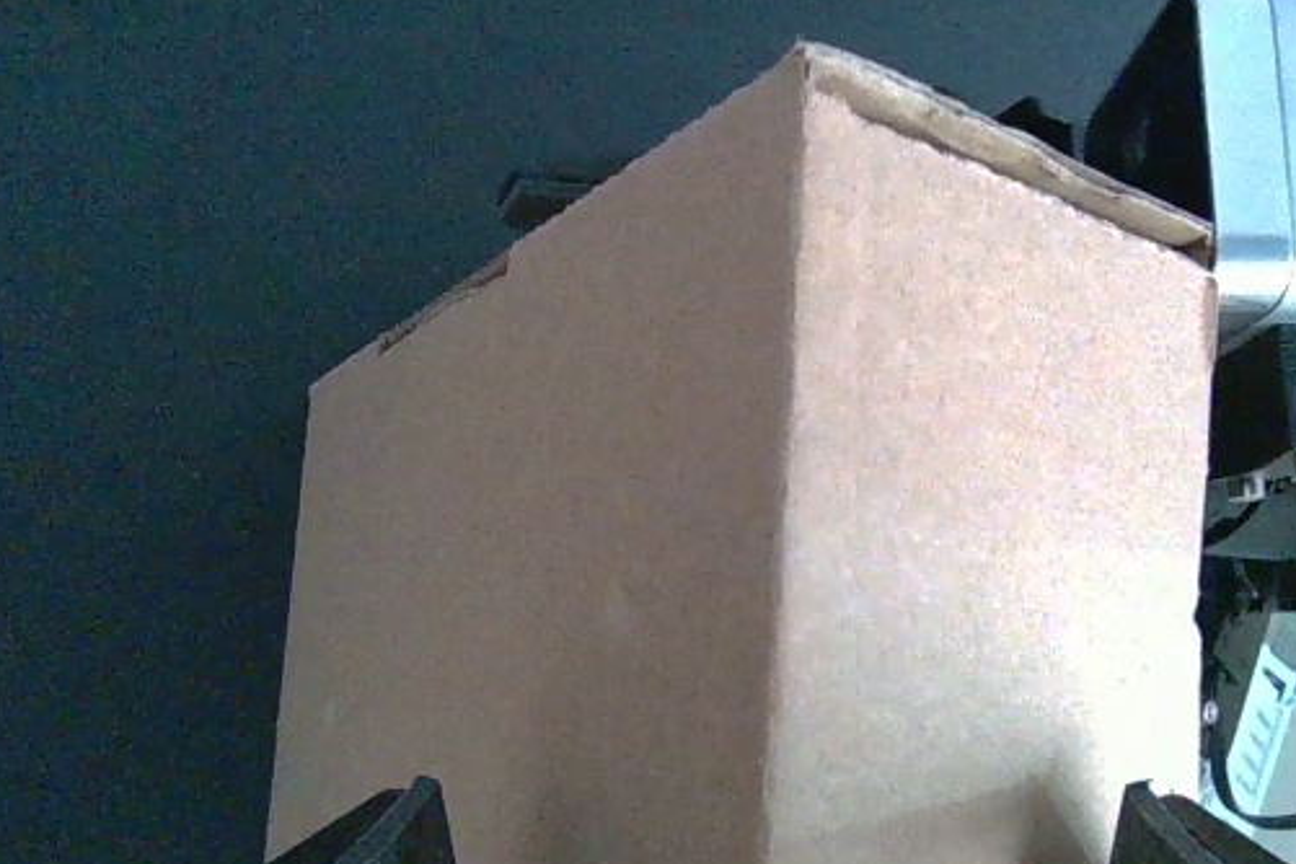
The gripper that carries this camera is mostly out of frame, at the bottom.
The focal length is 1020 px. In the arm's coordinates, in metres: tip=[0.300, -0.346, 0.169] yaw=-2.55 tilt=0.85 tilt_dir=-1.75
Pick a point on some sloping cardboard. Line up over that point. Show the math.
Sloping cardboard: pixel (748, 541)
Where the gripper would land: (782, 847)
Error right in the picture ≈ -0.010 m
Error up in the picture ≈ 0.027 m
Picture right, in the arm's axes = (cos(yaw), sin(yaw)) = (cos(-2.55), sin(-2.55)) = (-0.830, -0.558)
Picture up, in the arm's axes = (-sin(yaw), cos(yaw)) = (0.558, -0.830)
Move = error right × picture right + error up × picture up = -0.010 × (-0.830, -0.558) + 0.027 × (0.558, -0.830) = (0.023, -0.017) m
Goal = tip + move = (0.300, -0.346) + (0.023, -0.017) = (0.323, -0.363) m
Length of the move = √(0.023² + (-0.017)²) = 0.029 m
Lined up before the move (within 0.02 m)? 0.029 ≥ 0.02, so no
